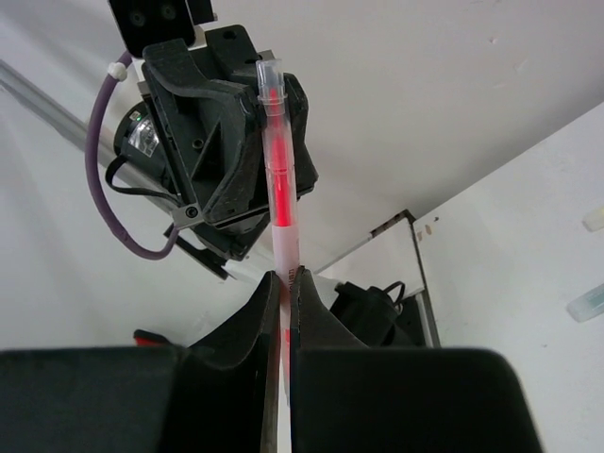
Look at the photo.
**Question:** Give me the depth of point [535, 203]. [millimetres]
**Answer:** 521

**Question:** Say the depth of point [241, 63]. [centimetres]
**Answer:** 18.4

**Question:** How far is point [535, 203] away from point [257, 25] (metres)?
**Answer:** 0.494

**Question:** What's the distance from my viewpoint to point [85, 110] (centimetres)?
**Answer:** 72.9

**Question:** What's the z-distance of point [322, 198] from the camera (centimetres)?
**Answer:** 75.5

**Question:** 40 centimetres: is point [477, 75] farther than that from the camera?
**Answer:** Yes

